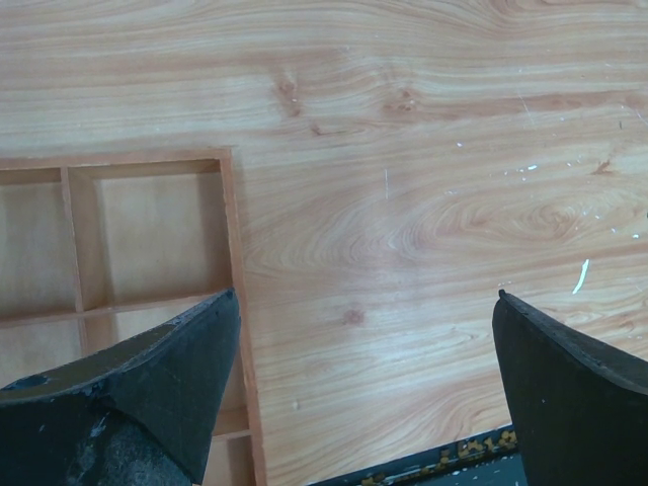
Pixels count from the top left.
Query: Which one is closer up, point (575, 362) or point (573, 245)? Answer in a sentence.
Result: The nearer one is point (575, 362).
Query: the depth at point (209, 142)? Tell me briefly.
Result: About 31.5 cm.
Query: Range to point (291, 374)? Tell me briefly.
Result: Looks like 32.0 cm.
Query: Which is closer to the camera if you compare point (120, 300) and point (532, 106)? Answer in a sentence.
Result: Point (120, 300) is nearer.
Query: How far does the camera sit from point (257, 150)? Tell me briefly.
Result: Close to 32.0 cm.
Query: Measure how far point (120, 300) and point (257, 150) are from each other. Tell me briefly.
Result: 13.6 cm
